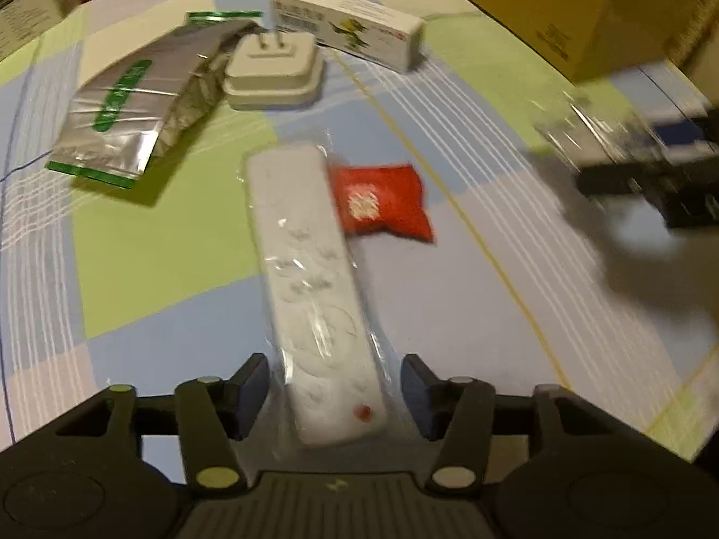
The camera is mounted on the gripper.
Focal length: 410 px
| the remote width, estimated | 1.5 inches |
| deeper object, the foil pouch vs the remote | the foil pouch |
